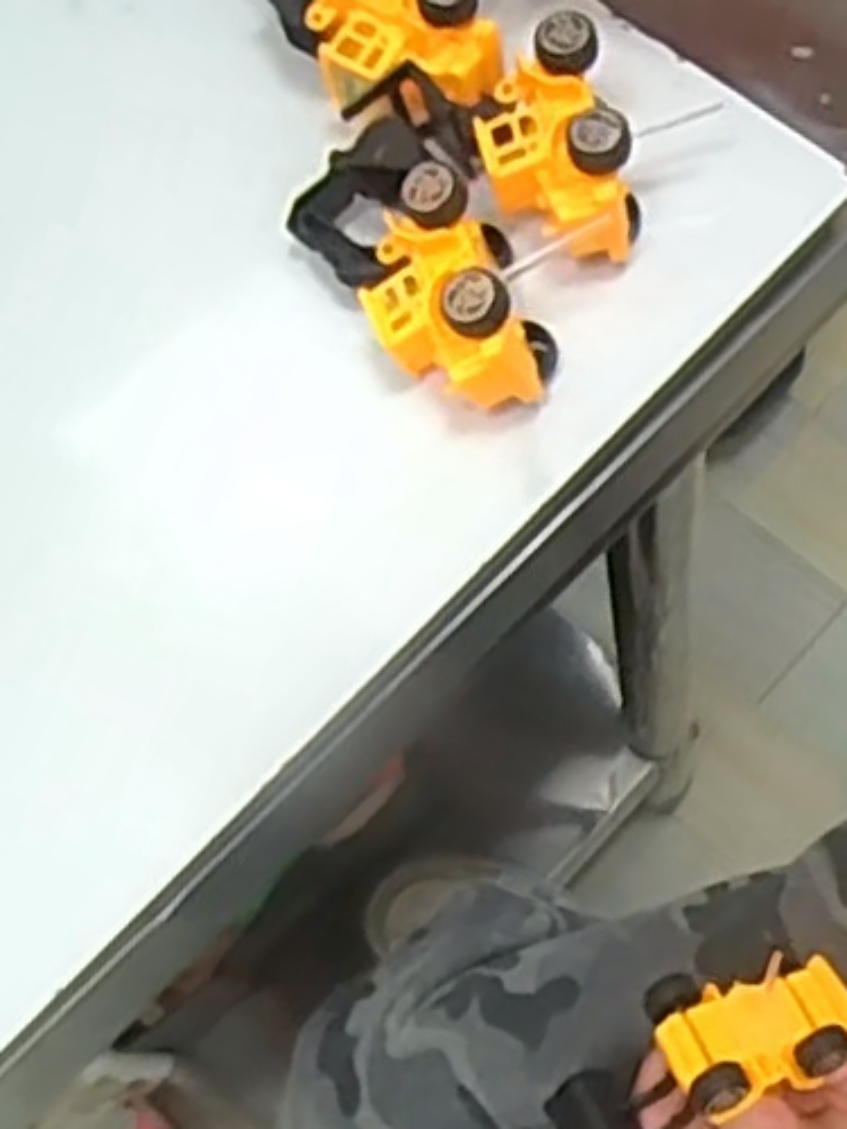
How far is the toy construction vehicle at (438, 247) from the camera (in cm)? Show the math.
Edges: (335, 150), (537, 404)
Physical span ≈ 7.8 cm
Span in the image = √((537 − 335)² + (404 − 150)²) = 325 px
Focal length ≈ 1380 px
Distance = focal length × physical span / span in the image = 1380 × 7.8 / 325 = 33.1 cm
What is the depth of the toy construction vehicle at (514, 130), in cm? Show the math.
Edges: (349, 125), (630, 125)
Physical span ≈ 6.9 cm
Span in the image = 630 − 349 = 281 px
Distance = focal length × physical span / span in the image = 1380 × 6.9 / 281 = 33.9 cm
